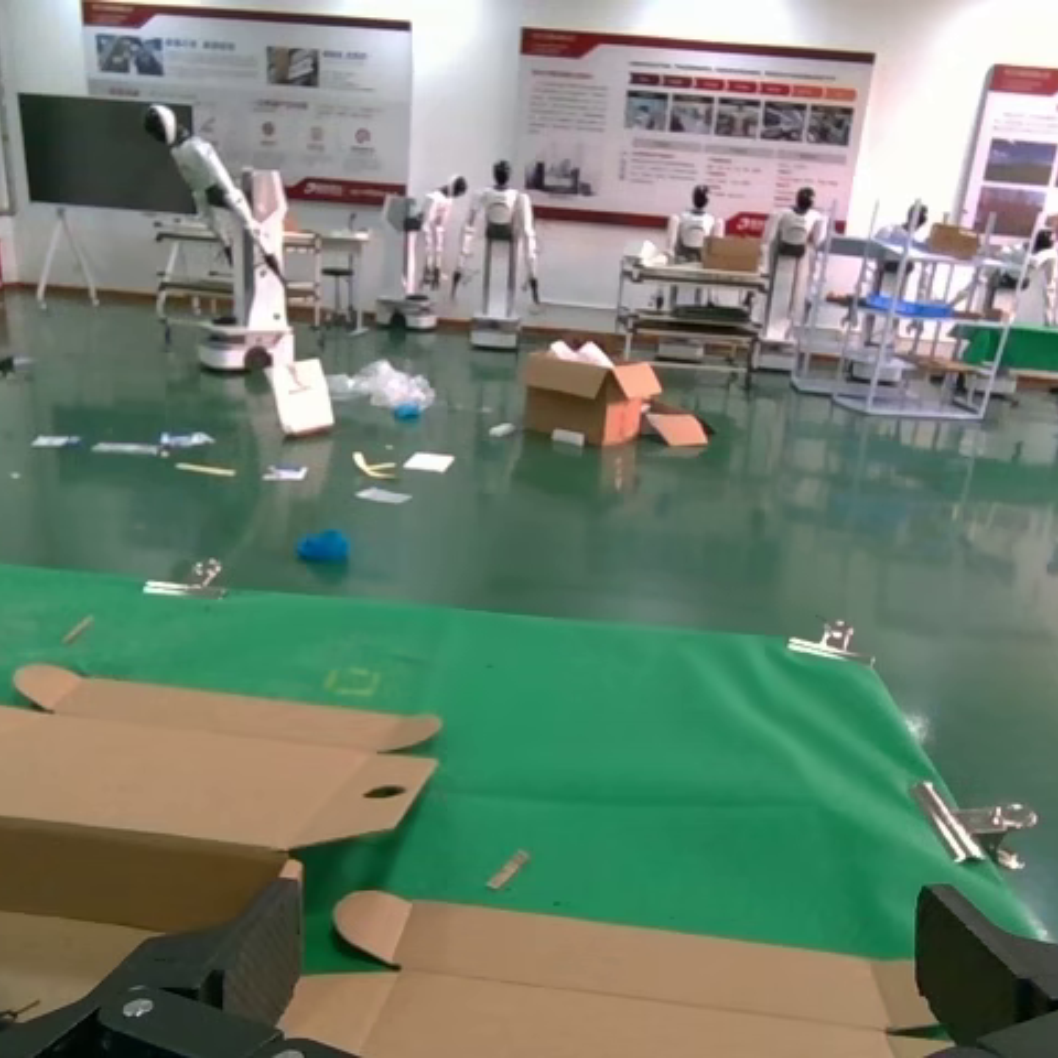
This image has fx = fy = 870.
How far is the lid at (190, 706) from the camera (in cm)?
62.2
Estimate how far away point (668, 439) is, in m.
4.607
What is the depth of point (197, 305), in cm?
637.0
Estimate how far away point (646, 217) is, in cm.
633.9
